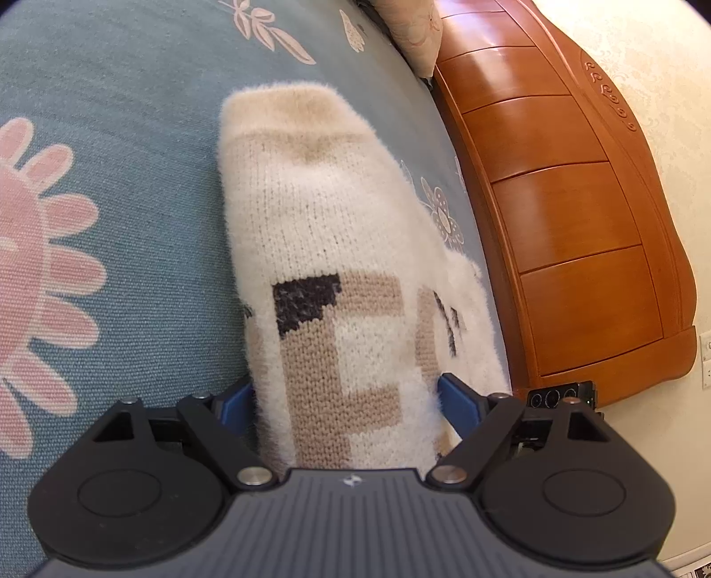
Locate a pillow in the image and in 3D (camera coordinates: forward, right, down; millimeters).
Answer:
[413,31], at (627, 154, -684)

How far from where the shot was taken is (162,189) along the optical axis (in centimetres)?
12.8

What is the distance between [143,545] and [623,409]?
102.9 cm

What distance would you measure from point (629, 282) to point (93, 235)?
3.134ft

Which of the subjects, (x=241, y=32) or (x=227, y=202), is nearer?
(x=227, y=202)

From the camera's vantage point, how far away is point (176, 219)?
132mm

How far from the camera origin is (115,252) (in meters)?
0.105

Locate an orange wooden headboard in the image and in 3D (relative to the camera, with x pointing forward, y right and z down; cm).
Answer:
(555, 222), at (70.4, 51.0, -19.7)

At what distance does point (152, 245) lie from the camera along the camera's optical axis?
0.120 metres

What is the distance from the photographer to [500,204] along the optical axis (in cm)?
77.2

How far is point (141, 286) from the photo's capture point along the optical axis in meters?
0.112

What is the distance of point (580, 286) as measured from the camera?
0.666 metres

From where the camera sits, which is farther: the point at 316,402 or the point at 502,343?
the point at 502,343

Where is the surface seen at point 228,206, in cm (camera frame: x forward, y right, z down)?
(13.1, -5.3, -4.0)

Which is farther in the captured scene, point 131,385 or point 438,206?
point 438,206

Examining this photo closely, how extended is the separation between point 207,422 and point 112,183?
10.5cm

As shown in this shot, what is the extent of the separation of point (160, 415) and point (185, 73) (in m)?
0.186

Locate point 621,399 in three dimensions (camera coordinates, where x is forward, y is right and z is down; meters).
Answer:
(0.584, 0.658, 0.243)

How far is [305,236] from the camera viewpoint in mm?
126

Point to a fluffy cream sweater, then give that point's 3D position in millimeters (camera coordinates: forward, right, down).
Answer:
(329, 231), at (129, -9, -27)

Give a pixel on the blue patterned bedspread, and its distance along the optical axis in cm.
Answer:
(111, 133), 10.5 cm
